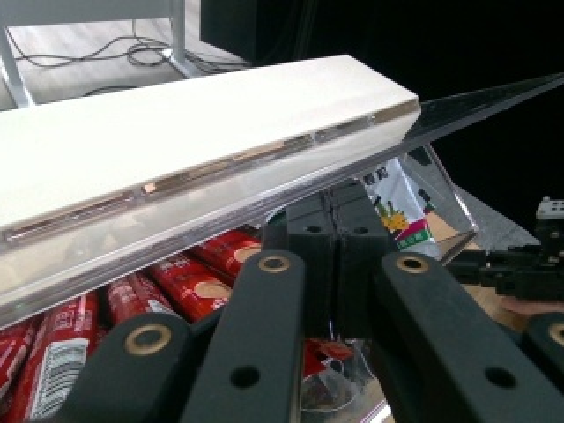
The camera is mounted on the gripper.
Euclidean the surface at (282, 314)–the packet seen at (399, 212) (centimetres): 17.9
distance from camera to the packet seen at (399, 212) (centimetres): 22.6
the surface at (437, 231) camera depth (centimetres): 23.2
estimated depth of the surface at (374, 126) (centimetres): 22.0
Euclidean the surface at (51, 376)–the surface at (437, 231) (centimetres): 20.5
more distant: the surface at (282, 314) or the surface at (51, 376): surface at (51, 376)
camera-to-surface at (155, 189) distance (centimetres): 15.0
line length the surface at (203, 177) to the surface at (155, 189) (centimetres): 2.0
